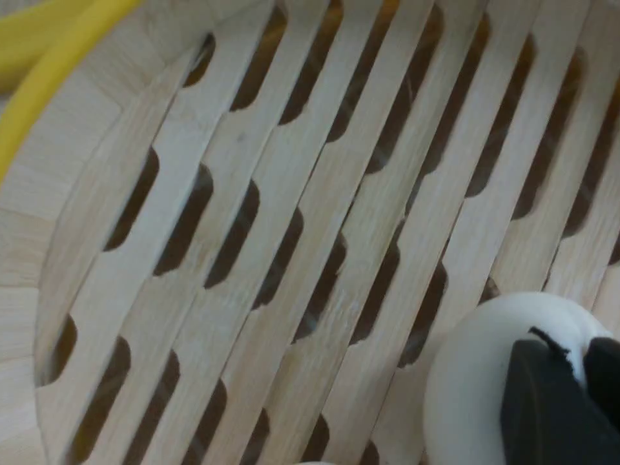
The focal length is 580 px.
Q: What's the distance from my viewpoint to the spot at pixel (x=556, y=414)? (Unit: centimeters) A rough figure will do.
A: 9 centimeters
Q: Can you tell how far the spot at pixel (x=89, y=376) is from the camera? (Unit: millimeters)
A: 153 millimeters
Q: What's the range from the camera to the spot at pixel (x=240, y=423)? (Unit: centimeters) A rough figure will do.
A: 15 centimeters
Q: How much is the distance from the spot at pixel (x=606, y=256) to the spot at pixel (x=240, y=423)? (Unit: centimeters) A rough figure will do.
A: 11 centimeters
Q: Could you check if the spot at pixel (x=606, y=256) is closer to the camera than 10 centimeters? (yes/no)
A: no
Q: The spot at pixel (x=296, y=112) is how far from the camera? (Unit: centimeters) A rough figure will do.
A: 17 centimeters
